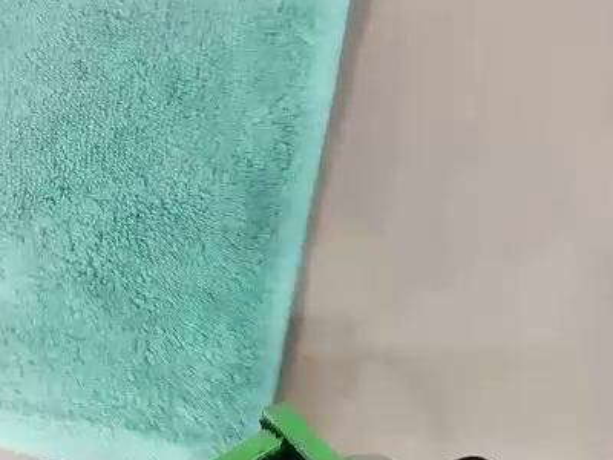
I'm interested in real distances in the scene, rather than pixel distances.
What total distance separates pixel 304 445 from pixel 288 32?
110mm

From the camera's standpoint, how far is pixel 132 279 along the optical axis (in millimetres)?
167

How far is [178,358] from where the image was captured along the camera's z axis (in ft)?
0.569

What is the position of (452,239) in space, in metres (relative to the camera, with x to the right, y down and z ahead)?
(0.045, 0.003, 0.167)

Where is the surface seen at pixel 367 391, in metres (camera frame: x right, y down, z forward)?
(0.020, 0.053, 0.178)

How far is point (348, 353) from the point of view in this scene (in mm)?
175

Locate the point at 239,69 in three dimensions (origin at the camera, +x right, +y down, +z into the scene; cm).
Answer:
(-1.9, -4.6, 15.4)

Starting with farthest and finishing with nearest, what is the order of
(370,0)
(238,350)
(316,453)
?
(238,350)
(370,0)
(316,453)

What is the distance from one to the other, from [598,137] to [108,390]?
183 millimetres

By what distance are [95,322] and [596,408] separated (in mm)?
183

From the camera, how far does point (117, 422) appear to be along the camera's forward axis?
0.587ft

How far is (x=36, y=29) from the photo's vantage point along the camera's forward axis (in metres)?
0.149

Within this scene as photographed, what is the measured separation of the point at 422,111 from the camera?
0.158 metres

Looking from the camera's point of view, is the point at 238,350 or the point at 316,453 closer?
the point at 316,453

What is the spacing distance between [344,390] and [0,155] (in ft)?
0.444

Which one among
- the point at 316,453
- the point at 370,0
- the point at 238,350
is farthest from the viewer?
the point at 238,350

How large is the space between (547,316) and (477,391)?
0.035m

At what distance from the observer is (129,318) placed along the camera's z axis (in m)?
0.170

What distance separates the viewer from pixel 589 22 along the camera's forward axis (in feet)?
0.500

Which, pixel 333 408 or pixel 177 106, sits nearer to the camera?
pixel 177 106

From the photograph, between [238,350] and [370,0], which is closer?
[370,0]

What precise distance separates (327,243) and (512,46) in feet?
0.271

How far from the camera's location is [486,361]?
0.177 meters
